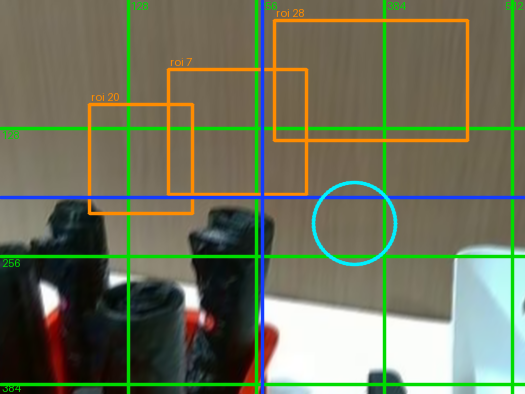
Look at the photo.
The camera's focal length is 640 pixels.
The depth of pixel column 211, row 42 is fifty-nine centimetres.
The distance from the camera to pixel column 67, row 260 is forty-four centimetres.
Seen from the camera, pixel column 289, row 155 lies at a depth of sixty-one centimetres.
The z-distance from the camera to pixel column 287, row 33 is fifty-seven centimetres.
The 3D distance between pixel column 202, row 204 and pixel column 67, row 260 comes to twenty-two centimetres.
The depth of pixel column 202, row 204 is sixty-five centimetres.
